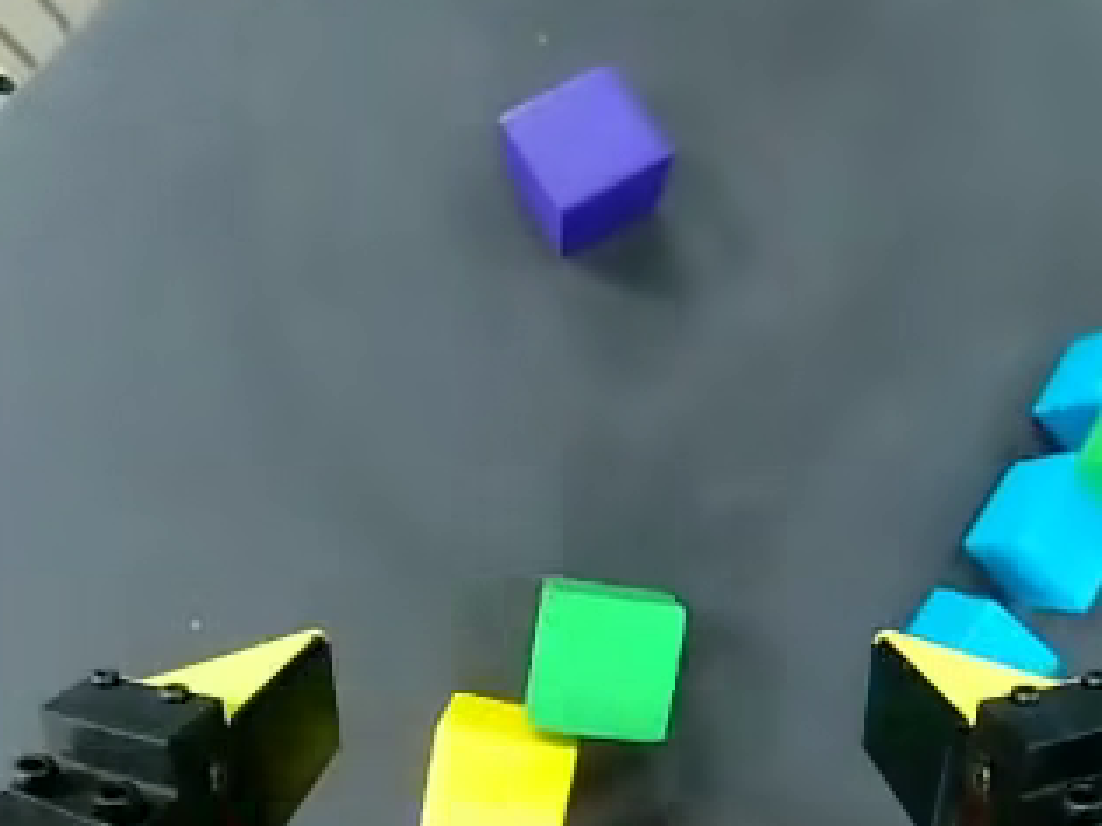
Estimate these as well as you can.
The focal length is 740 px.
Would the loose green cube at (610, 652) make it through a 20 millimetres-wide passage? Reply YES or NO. NO.
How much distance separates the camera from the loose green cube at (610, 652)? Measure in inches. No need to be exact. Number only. 6
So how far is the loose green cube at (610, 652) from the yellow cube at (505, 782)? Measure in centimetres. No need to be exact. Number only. 4
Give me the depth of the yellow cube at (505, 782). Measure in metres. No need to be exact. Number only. 0.13
